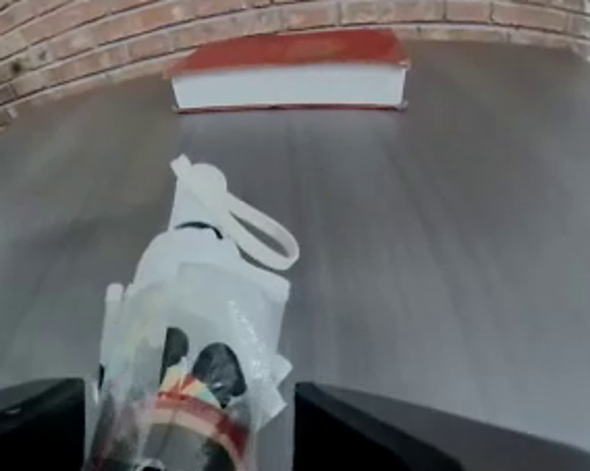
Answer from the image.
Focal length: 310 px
depth difference (the spot at (x=55, y=46) farther than the spot at (x=397, y=285)): 340 millimetres
the spot at (x=285, y=459) range from camera: 137 millimetres
true distance the spot at (x=352, y=308) to the spot at (x=393, y=214): 85 millimetres
the spot at (x=285, y=459) ↔ the spot at (x=55, y=46) distance: 887 millimetres
the spot at (x=252, y=202) depth (from camera): 245 millimetres
